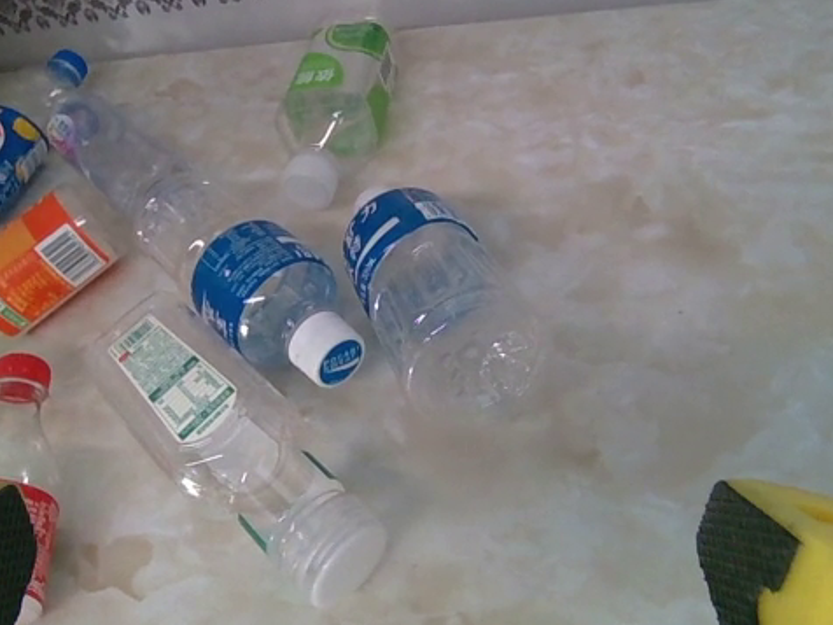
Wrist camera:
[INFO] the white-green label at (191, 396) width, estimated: 2.8 cm
